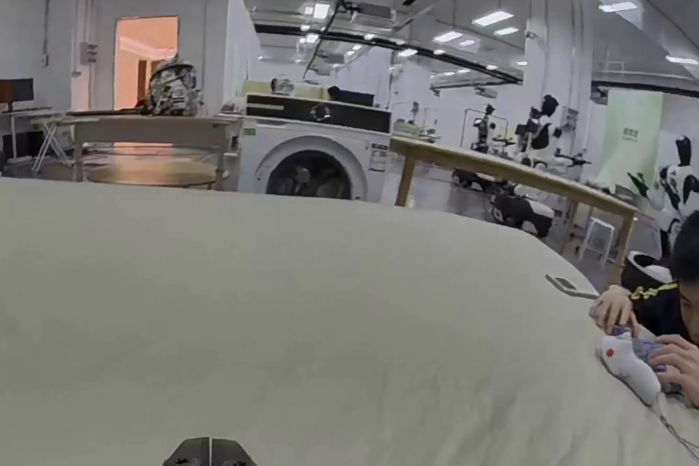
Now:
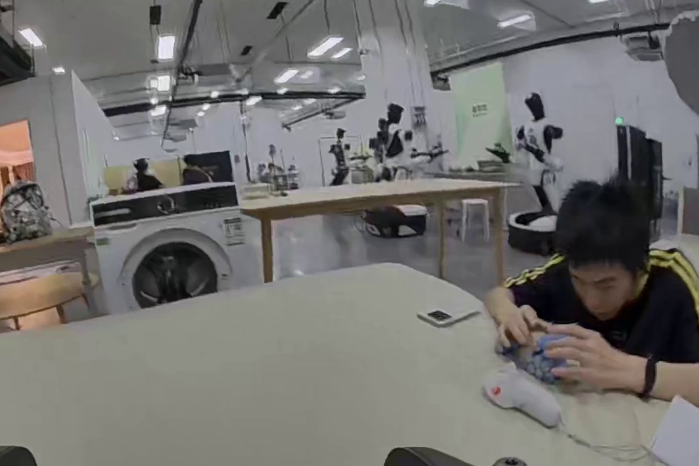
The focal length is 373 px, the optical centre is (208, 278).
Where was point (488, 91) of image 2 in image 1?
[643, 119]
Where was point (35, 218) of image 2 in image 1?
[184, 97]
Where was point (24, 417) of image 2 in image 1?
[163, 244]
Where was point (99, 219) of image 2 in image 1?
[251, 110]
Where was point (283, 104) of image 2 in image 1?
[436, 66]
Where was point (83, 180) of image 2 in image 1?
[222, 88]
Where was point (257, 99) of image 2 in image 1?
[411, 52]
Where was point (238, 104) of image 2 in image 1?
[390, 52]
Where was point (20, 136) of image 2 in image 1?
[167, 31]
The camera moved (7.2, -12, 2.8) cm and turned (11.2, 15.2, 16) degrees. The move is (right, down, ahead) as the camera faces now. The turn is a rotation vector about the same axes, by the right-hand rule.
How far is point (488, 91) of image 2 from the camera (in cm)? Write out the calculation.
In image 1: (643, 119)
Lens distortion: too large to triangulate
Depth by eye ≈ 342.7 cm
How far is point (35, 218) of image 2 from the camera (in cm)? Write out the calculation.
In image 1: (184, 97)
Lens distortion: too large to triangulate
Depth by eye ≈ 151.0 cm
